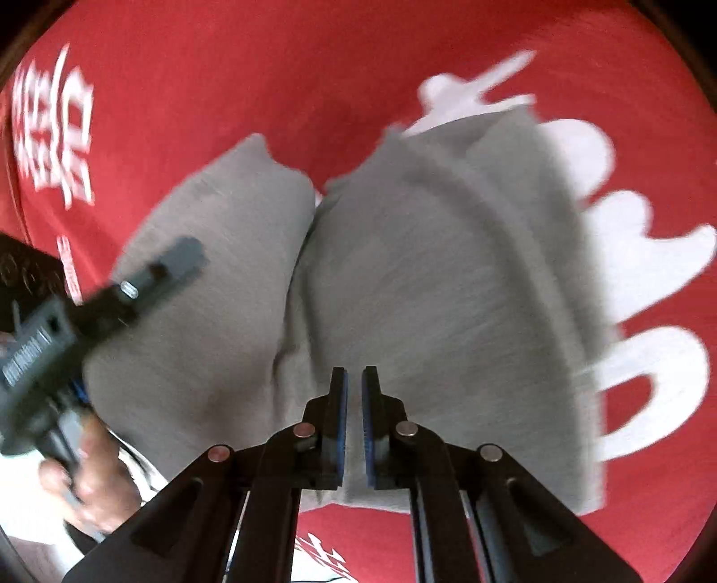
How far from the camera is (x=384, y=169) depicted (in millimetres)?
196

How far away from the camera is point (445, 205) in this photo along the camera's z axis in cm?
15.2

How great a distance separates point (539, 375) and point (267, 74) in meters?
0.279

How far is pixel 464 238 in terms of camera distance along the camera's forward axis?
0.465 ft

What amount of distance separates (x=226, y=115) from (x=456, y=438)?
298 millimetres

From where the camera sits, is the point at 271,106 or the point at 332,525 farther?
the point at 332,525

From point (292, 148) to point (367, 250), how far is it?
151mm

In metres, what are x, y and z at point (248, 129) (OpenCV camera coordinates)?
(-0.095, -0.161, 0.205)

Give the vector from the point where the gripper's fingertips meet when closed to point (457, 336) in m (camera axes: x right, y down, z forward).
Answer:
(0.053, -0.020, 0.005)

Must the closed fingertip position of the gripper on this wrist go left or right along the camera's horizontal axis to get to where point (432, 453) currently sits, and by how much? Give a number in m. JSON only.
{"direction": "right", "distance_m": 0.021}

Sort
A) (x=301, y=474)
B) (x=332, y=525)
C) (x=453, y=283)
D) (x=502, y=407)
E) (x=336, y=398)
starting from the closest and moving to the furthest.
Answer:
(x=301, y=474), (x=336, y=398), (x=502, y=407), (x=453, y=283), (x=332, y=525)

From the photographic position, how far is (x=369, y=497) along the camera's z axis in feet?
0.482

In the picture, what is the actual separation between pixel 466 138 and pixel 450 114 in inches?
1.90

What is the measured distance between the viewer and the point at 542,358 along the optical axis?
109 mm

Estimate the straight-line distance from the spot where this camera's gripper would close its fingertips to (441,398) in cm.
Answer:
4.7

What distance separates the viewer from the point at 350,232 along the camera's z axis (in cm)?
18.8

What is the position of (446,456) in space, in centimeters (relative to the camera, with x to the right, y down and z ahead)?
(2.5, 4.1, 6.3)

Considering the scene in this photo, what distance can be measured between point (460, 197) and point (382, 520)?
10.08 inches

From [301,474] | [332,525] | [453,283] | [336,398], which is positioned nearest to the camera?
[301,474]

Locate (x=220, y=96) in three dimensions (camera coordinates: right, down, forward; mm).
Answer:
(-114, -181, 170)

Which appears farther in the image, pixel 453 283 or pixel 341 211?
pixel 341 211

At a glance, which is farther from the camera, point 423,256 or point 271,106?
point 271,106

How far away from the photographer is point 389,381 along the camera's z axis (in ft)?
0.476

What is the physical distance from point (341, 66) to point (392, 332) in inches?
8.37

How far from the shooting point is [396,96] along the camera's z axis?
0.205 meters

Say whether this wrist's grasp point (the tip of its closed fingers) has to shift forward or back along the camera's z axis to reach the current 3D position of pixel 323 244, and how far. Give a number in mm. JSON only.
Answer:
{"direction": "forward", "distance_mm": 70}

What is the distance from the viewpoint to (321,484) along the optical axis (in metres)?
0.062
